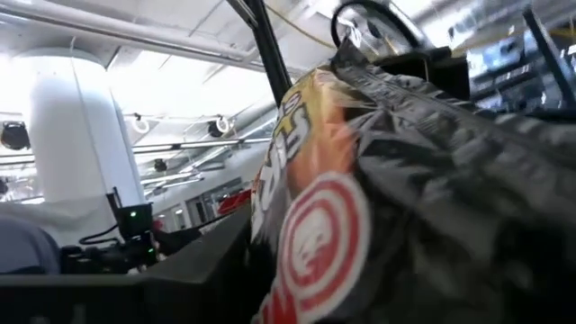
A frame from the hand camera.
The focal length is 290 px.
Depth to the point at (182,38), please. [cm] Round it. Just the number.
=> 332
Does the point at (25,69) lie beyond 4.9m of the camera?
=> Nope
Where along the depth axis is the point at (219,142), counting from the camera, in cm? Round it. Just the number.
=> 528
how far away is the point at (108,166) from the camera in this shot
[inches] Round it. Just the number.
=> 109
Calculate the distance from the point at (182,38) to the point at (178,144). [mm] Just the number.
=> 2388
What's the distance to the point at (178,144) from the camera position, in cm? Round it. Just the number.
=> 531
